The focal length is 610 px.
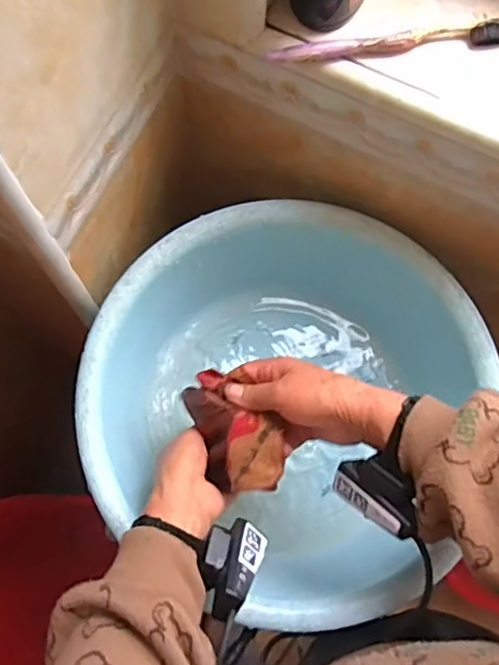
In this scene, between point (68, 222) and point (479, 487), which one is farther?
point (68, 222)

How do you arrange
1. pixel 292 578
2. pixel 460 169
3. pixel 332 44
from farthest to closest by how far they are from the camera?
pixel 292 578 > pixel 460 169 > pixel 332 44

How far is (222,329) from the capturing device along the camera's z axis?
0.70m

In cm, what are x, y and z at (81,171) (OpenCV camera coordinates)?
(-13.0, -12.5, 46.1)

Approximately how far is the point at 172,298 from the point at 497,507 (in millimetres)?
390

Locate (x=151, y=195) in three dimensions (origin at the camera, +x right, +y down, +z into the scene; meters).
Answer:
(-0.103, -0.144, 0.630)

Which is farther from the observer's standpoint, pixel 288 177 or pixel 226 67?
pixel 288 177

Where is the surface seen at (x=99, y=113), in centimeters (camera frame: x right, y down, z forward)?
(-11.4, -16.6, 45.1)

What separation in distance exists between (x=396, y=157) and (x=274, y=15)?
0.15 m

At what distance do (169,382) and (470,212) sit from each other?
34.7cm

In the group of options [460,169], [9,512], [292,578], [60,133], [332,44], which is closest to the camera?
[60,133]

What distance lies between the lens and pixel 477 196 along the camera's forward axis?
52.3 centimetres

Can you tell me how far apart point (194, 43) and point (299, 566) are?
0.49 meters

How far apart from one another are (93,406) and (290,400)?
7.09 inches

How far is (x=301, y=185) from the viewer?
0.64 metres

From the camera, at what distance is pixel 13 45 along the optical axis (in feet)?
1.06

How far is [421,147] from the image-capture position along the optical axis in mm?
501

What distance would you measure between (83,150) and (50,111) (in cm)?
6.8

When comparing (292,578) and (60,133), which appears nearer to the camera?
(60,133)

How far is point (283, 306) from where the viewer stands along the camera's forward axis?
70.5cm

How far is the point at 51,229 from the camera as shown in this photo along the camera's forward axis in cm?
45.6

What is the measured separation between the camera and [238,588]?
435 mm

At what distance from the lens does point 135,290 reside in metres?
0.57
